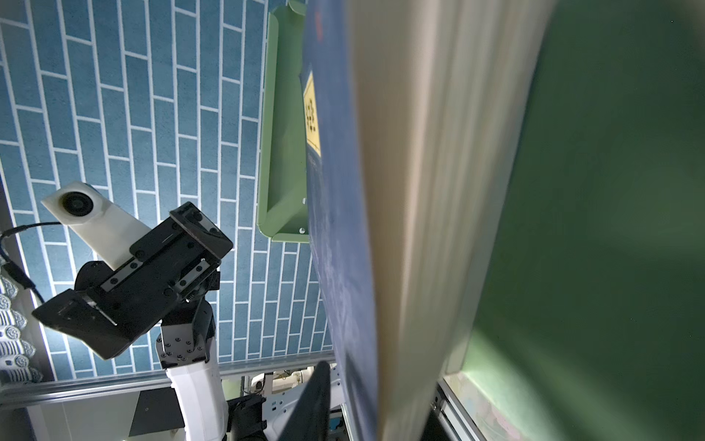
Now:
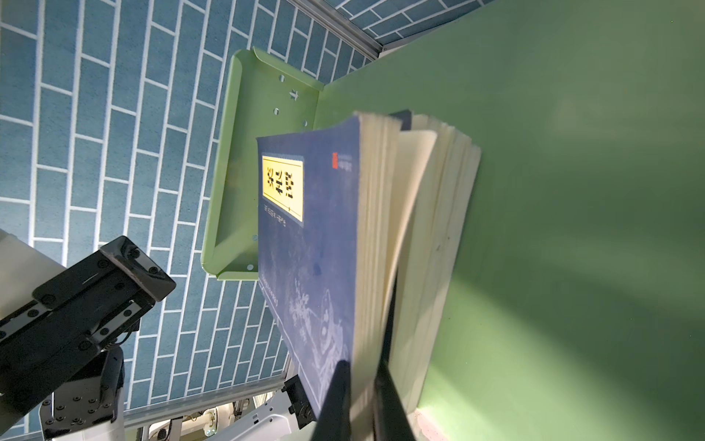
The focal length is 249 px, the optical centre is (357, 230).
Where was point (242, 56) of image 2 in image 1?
[279, 12]
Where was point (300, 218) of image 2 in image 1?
[319, 153]
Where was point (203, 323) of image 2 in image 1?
[283, 294]
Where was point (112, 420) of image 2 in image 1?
[206, 361]
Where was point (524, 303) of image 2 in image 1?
[618, 218]
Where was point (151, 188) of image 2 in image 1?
[234, 175]
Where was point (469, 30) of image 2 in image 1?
out of view
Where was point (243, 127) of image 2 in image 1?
[284, 90]
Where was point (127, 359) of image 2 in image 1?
[226, 319]
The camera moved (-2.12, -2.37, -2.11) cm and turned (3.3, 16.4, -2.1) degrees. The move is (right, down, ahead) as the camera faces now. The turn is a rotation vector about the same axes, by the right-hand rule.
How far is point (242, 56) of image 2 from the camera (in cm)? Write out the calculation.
Same point in image 1: (279, 12)
Lens distortion: small, but non-square pixels can throw off triangulation
Depth by eye ≈ 21.8 cm
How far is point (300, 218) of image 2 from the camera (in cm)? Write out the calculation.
Same point in image 1: (319, 153)
Lens distortion: small
Corrected for the turn = (319, 153) rotated by (-3.3, -16.4, 2.1) degrees = (245, 160)
Parallax in y = 160 - 218 = -58 px
Pixels from centre = 160 - 230 = -70 px
Depth = (focal length × move down - pixels from centre × move ahead) / parallax = (249 × (-2.37) - (-70) × (-2.11)) / (-58) = (-590.13 - 147.7) / (-58) = -737.83 / (-58) = 12.7 cm
